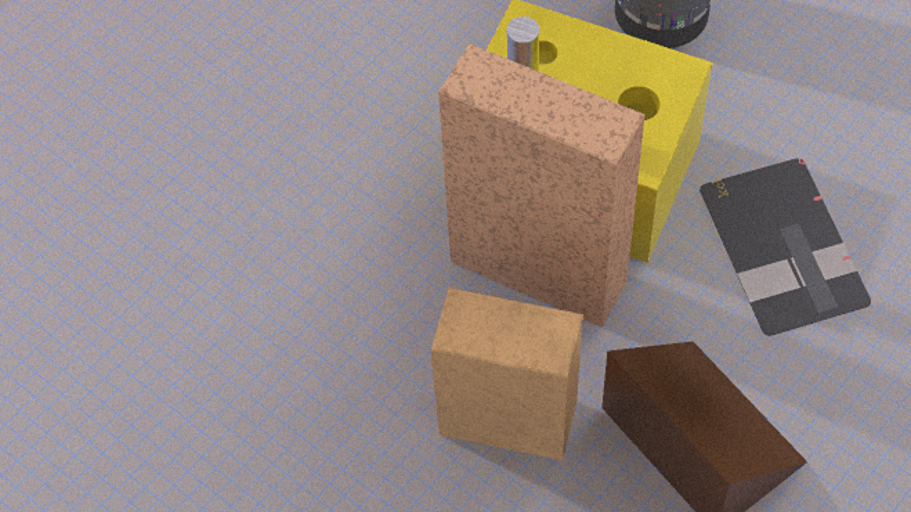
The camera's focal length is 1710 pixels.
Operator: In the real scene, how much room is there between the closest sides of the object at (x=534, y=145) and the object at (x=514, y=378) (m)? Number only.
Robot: 0.039
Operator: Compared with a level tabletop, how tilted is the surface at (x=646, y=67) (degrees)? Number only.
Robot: 0
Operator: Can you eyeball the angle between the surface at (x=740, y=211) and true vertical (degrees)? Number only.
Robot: 90
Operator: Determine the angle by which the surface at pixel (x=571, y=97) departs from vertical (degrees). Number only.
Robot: 90
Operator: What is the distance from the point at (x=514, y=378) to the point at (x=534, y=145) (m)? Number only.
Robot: 0.093
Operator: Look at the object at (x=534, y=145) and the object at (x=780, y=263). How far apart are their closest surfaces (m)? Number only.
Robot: 0.050
